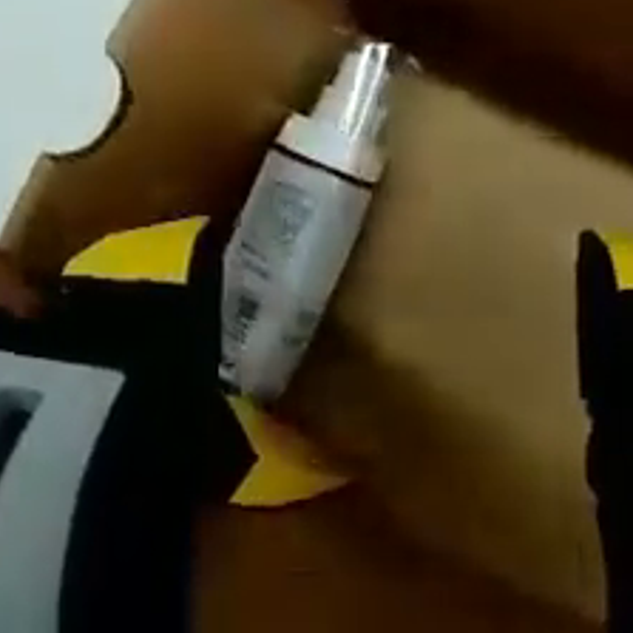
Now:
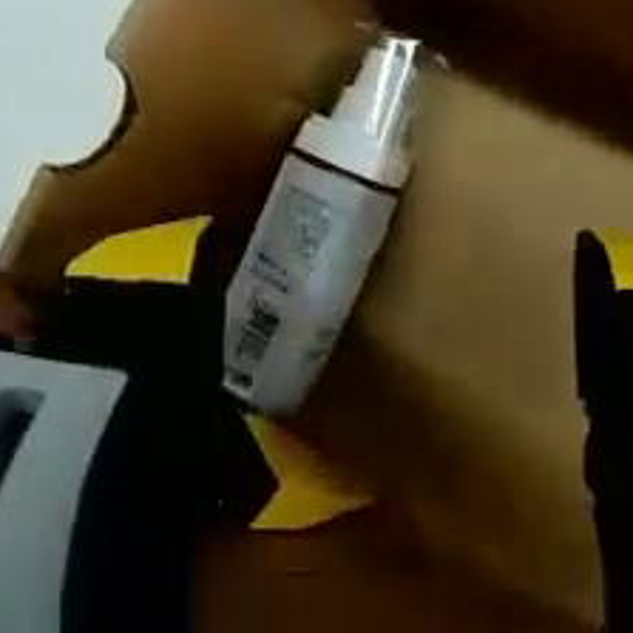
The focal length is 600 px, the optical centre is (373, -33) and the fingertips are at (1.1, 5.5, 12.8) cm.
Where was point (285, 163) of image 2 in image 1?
[267, 158]
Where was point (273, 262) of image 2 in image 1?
[254, 249]
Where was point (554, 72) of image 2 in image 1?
[515, 71]
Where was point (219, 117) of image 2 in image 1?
[209, 116]
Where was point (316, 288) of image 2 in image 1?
[295, 274]
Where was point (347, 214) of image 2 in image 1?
[326, 205]
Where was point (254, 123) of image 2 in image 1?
[239, 122]
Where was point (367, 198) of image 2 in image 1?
[344, 191]
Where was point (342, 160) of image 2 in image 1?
[320, 155]
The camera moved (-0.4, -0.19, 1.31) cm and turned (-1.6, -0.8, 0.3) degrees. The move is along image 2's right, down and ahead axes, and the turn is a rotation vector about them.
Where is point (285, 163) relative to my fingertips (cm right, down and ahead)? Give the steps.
Same point in image 1: (267, 158)
Lens distortion: small
Corrected for the turn = (267, 158) rotated by (1.6, 0.8, -0.3) degrees = (277, 140)
Parallax in y = 140 - 163 = -23 px
Pixels from centre = 140 - (-33) = 173 px
Depth = (focal length · move down - pixels from centre · move ahead) / parallax = (600 · (-0.19) - 173 · 1.31) / (-23) = (-114 - 226.63) / (-23) = -340.63 / (-23) = 14.8 cm
Right of the camera ≈ -2.3 cm
Down from the camera ≈ 5.1 cm
From the fingertips = (right, down, depth) - fingertips = (-2.3, 5.1, 14.8) - (1.1, 5.5, 12.8) = (-3.4, -0.4, 2.0) cm
Between the fingers? no
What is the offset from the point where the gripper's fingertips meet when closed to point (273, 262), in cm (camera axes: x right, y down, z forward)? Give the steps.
Same point in image 1: (254, 249)
Lens distortion: significant, but it mostly cancels in the depth
Corrected for the turn = (254, 249) rotated by (1.6, 0.8, -0.3) degrees = (266, 229)
Parallax in y = 229 - 262 = -33 px
Pixels from centre = 229 - (-33) = 262 px
Depth = (focal length · move down - pixels from centre · move ahead) / parallax = (600 · (-0.19) - 262 · 1.31) / (-33) = (-114 - 343.22) / (-33) = -457.22 / (-33) = 13.9 cm
Right of the camera ≈ -2.5 cm
Down from the camera ≈ 7.6 cm
From the fingertips = (right, down, depth) - fingertips = (-2.5, 7.6, 13.9) - (1.1, 5.5, 12.8) = (-3.6, 2.1, 1.1) cm
Between the fingers? no
